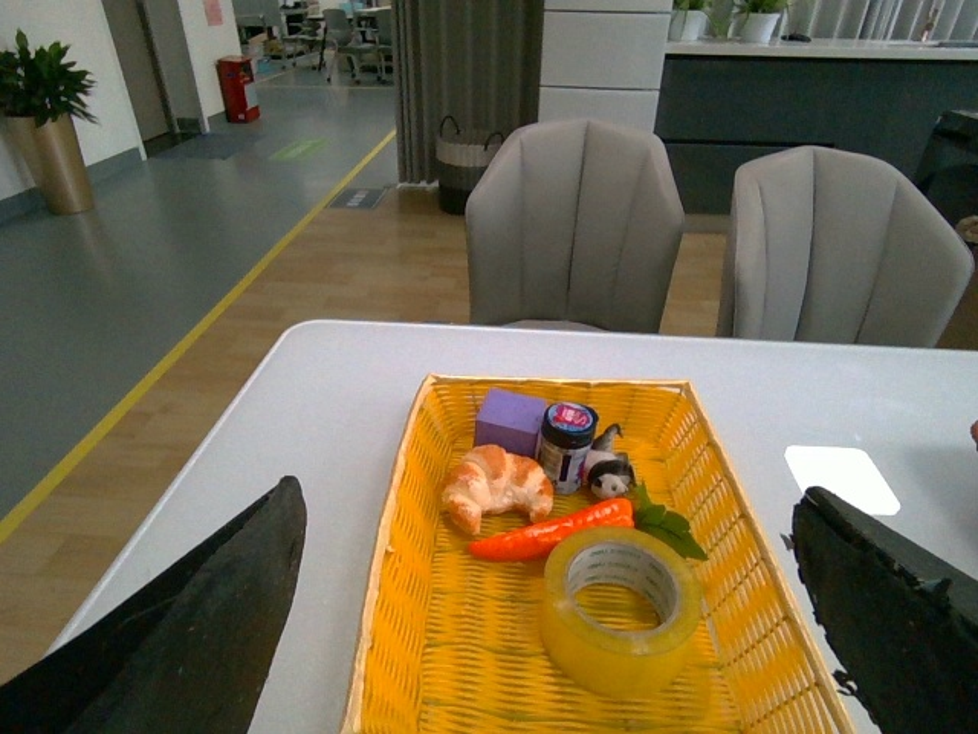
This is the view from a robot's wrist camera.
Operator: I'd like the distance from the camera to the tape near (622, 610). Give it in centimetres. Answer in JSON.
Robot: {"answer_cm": 47}
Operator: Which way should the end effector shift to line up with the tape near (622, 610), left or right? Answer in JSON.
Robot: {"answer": "right"}
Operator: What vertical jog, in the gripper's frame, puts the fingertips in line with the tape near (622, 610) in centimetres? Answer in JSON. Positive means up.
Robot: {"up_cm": -32}
